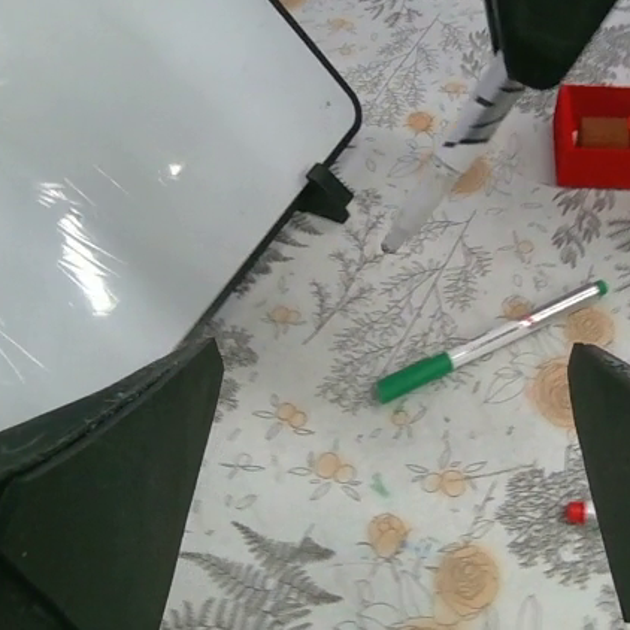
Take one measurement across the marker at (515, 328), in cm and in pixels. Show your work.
Physical span: about 14.1 cm
Opposite edges: (377, 393), (607, 286)
Apparent span = sqrt((607 - 377)^2 + (393 - 286)^2) = 254 px
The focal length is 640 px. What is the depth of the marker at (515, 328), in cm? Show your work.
Distance from the camera = focal length * physical span / apparent span = 640 * 14.1 / 254 = 35.5 cm
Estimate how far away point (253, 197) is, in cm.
36.8
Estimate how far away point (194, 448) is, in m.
0.134
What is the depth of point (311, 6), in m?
0.559
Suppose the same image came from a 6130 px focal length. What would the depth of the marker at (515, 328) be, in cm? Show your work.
Distance from the camera = focal length * physical span / apparent span = 6130 * 14.1 / 254 = 340.3 cm
